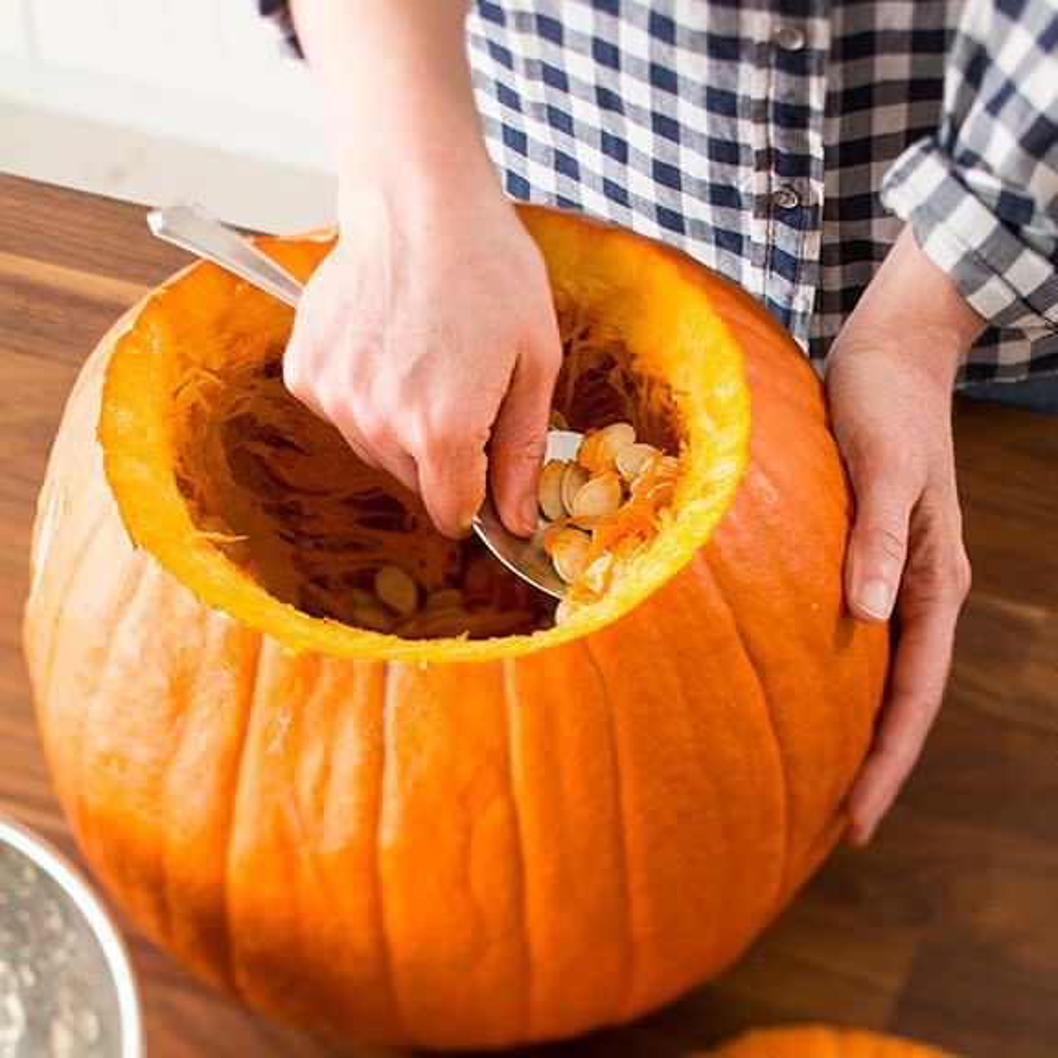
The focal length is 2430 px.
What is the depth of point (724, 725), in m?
0.742
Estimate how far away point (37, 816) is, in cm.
84.0
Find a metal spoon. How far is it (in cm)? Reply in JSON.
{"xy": [287, 291], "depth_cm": 80.2}
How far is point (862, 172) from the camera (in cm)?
94.2
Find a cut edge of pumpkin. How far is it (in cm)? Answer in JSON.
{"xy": [297, 630], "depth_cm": 73.3}
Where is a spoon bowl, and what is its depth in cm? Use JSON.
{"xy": [532, 545], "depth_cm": 81.8}
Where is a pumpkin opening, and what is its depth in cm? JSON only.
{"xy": [354, 516], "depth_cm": 88.5}
